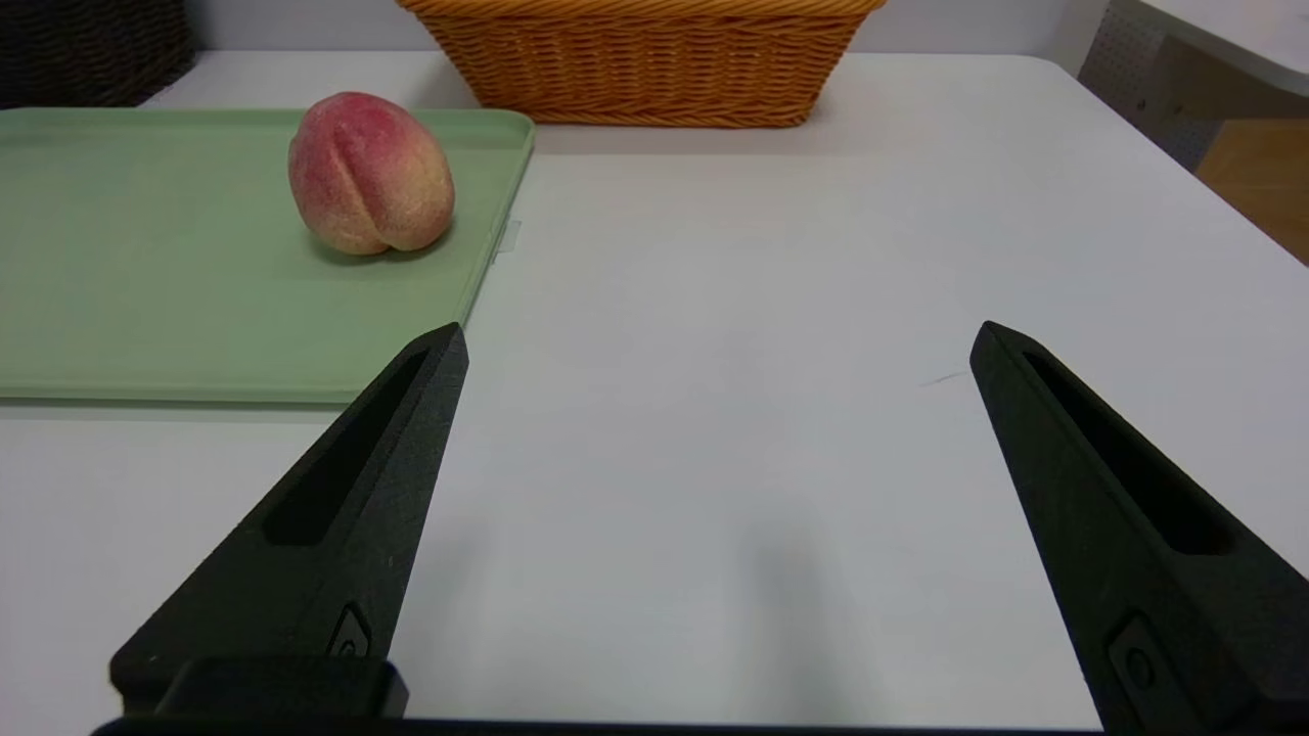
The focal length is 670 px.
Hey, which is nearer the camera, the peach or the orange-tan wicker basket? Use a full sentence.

Checking the peach against the orange-tan wicker basket, the one with less depth is the peach.

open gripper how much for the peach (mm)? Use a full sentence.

The real-world width of the peach is close to 71 millimetres.

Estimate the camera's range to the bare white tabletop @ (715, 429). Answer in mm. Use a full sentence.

The depth of the bare white tabletop is 249 millimetres.

